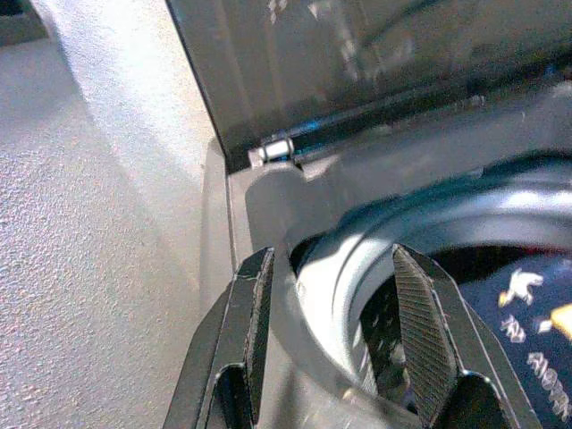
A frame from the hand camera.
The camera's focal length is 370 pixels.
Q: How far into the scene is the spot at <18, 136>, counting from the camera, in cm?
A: Somewhere near 32.9 centimetres.
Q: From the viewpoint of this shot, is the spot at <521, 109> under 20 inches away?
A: Yes.
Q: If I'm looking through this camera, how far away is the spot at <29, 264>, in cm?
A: 28.8 centimetres from the camera.
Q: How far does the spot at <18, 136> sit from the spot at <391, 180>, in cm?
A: It comes to 35.7 centimetres.
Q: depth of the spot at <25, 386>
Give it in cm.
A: Approximately 24.7 centimetres.
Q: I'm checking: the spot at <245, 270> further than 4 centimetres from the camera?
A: Yes.
